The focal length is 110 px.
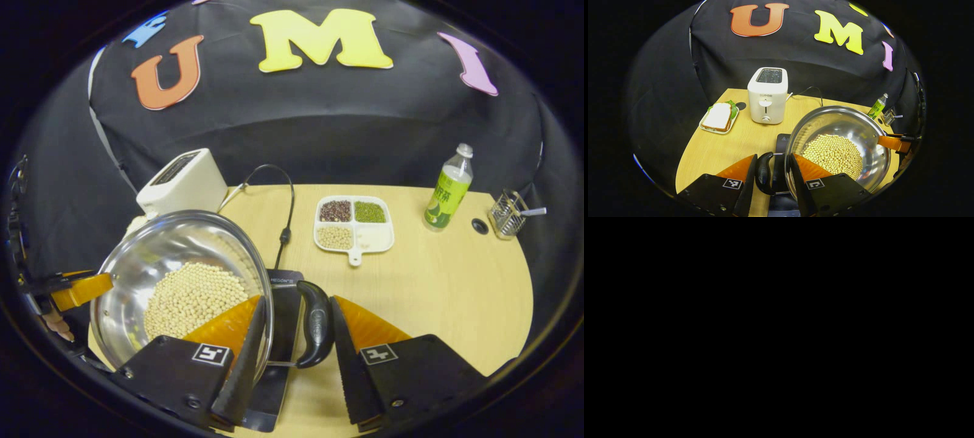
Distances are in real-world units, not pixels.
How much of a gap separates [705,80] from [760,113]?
488 mm

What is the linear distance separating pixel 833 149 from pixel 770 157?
0.155 metres

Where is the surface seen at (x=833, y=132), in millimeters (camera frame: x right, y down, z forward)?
(137, 68, 235)

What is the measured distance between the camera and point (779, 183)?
17.5 centimetres

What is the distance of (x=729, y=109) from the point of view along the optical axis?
34.4 centimetres

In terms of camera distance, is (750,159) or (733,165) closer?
(733,165)

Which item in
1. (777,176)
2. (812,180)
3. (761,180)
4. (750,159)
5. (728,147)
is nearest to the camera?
(812,180)

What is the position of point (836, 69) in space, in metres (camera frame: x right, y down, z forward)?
(0.339, -0.270, 0.525)

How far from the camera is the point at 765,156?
0.131 meters

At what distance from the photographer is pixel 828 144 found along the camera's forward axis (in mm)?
211

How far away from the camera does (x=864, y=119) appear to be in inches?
8.14

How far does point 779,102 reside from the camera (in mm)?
294

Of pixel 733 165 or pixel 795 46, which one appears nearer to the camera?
pixel 733 165

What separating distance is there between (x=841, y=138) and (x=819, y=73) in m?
0.464

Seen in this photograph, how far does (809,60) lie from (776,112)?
1.315 ft

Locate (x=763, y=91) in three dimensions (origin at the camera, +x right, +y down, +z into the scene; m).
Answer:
(-0.044, -0.051, 0.266)

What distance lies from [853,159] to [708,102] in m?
0.793

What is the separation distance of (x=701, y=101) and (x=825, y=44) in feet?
2.746

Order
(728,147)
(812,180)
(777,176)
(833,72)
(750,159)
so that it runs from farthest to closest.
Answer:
(833,72) → (728,147) → (777,176) → (750,159) → (812,180)

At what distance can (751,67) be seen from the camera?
512 millimetres

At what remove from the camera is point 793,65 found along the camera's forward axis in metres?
0.522

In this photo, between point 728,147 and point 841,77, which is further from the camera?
point 841,77

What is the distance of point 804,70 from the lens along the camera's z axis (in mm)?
543
